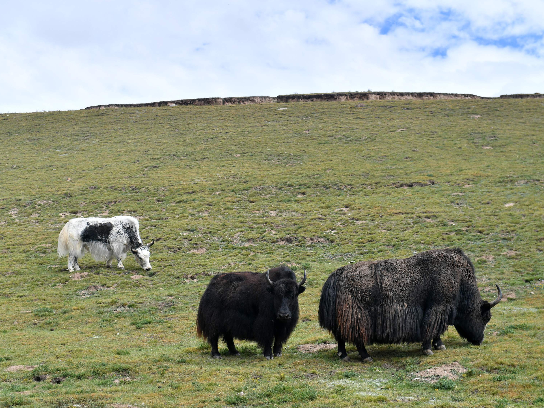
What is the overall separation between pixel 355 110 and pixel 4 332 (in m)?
45.5

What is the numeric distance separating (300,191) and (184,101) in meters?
35.3

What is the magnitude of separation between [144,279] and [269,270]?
1081 cm

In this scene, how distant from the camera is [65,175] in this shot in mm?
38896

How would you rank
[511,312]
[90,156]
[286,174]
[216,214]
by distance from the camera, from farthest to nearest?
1. [90,156]
2. [286,174]
3. [216,214]
4. [511,312]

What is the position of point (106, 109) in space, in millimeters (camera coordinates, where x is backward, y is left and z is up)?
(-61344, 19411, 11056)

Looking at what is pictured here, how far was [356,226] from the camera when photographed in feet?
86.4

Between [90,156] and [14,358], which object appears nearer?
[14,358]

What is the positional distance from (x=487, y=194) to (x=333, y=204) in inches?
347

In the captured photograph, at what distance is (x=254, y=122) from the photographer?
52490mm

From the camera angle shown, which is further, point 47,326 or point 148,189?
point 148,189

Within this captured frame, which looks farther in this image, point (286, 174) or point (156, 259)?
point (286, 174)

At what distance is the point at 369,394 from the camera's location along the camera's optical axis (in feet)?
28.2

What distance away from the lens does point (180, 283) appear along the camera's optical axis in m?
20.6

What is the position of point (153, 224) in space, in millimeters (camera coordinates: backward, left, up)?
(-28280, 6421, -1082)

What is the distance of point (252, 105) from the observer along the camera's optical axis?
59933mm

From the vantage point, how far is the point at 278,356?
11.7 metres

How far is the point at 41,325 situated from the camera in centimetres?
1599

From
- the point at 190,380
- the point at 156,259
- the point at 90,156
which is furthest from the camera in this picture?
the point at 90,156

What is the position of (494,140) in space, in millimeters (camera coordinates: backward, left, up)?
(-42179, -18007, 5167)

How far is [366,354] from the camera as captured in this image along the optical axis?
1099 centimetres

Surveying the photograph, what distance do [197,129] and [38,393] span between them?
1707 inches

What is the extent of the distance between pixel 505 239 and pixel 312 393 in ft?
56.0
